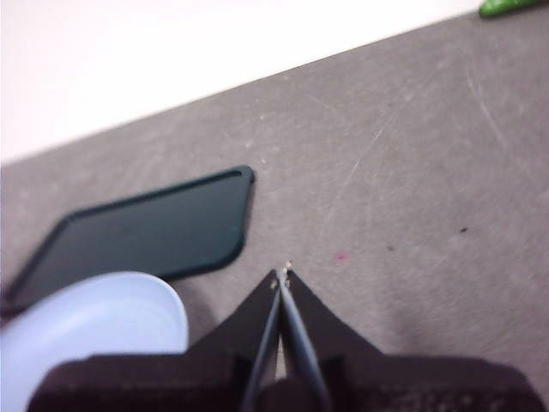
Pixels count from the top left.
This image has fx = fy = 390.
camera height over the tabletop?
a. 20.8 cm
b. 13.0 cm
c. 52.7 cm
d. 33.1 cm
a.

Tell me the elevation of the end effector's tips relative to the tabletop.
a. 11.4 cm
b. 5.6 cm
a.

